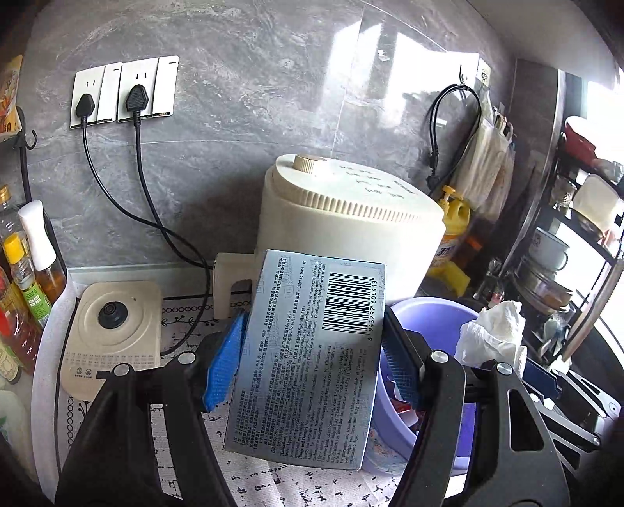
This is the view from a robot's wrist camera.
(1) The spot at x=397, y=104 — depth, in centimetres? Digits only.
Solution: 36.8
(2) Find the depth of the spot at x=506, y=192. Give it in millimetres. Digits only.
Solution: 498
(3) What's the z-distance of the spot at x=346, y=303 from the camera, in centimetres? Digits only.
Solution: 10.7
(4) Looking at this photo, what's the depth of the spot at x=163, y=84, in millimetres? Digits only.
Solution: 214
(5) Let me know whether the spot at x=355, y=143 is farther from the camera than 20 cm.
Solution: Yes.
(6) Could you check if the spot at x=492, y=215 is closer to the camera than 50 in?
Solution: Yes.
